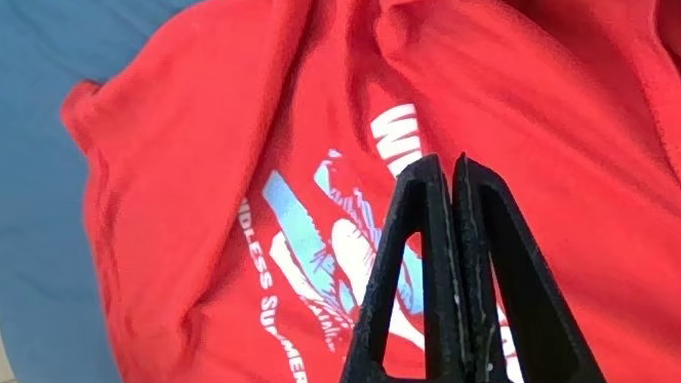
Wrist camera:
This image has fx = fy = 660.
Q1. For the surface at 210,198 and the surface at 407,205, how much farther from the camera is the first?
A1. The range offset of the surface at 210,198 beyond the surface at 407,205 is 31.0cm.

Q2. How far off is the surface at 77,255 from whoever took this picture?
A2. The camera is separated from the surface at 77,255 by 59.7cm.

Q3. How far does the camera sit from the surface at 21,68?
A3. From the lens, the surface at 21,68 is about 64.3cm away.

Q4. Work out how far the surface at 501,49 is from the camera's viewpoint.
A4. From where the picture was taken, the surface at 501,49 is about 25.2cm away.

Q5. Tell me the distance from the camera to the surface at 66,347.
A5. The z-distance from the camera to the surface at 66,347 is 64.3cm.

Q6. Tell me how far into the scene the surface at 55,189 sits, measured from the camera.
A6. The distance from the camera to the surface at 55,189 is 61.4cm.

